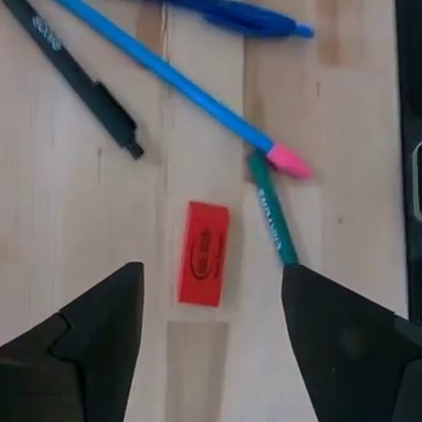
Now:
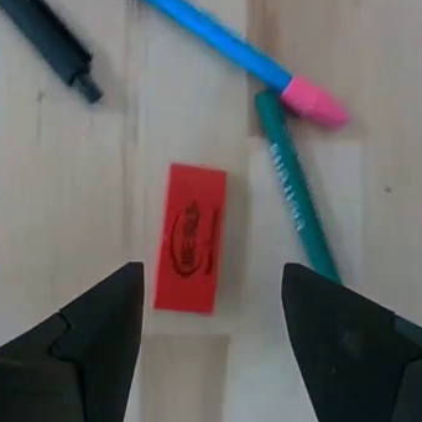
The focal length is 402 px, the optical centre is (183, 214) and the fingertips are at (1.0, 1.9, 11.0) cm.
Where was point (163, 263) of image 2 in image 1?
[184, 270]
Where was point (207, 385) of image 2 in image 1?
[213, 360]
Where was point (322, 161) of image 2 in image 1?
[294, 201]
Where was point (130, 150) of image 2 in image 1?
[162, 191]
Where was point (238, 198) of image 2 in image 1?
[236, 226]
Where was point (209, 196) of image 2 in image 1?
[216, 224]
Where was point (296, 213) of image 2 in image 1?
[276, 237]
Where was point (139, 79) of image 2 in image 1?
[168, 141]
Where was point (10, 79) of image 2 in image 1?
[80, 140]
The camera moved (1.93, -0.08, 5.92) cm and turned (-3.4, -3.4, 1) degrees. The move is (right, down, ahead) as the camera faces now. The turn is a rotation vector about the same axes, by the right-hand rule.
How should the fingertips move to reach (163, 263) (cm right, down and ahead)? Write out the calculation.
In image 1: (184, 270)
Lens distortion: small
Corrected for the turn = (184, 270) rotated by (3.4, 3.4, -1) degrees = (209, 246)
Parallax in x = 209 - 163 = 46 px
Pixels from centre = 209 - 183 = 26 px
Depth = (focal length * move right - pixels from centre * move ahead) / parallax = (402 * 1.93 - 26 * 5.92) / 46 = (775.86 - 153.92) / 46 = 621.94 / 46 = 13.5 cm
Right of the camera = (x - centre x) * depth / focal length = (163 - 183) * 13.5 / 402 = -0.7 cm
Down from the camera = (y - centre y) * depth / focal length = (263 - 214) * 13.5 / 402 = 1.6 cm
Offset = (right, down, depth) - fingertips = (-0.7, 1.6, 13.5) - (1.0, 1.9, 11.0) = (-1.7, -0.3, 2.5) cm
Between the fingers? no
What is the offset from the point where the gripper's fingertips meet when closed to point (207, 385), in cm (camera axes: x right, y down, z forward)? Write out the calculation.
In image 1: (213, 360)
Lens distortion: small
Corrected for the turn = (213, 360) rotated by (3.4, 3.4, -1) degrees = (239, 334)
Parallax in y = 334 - 385 = -51 px
Pixels from centre = 334 - 214 = 120 px
Depth = (focal length * move down - pixels from centre * move ahead) / parallax = (402 * (-0.08) - 120 * 5.92) / (-51) = (-32.16 - 710.4) / (-51) = -742.56 / (-51) = 14.6 cm
Right of the camera = (x - centre x) * depth / focal length = (207 - 183) * 14.6 / 402 = 0.9 cm
Down from the camera = (y - centre y) * depth / focal length = (385 - 214) * 14.6 / 402 = 6.2 cm
Offset = (right, down, depth) - fingertips = (0.9, 6.2, 14.6) - (1.0, 1.9, 11.0) = (-0.1, 4.3, 3.6) cm
Between the fingers? no
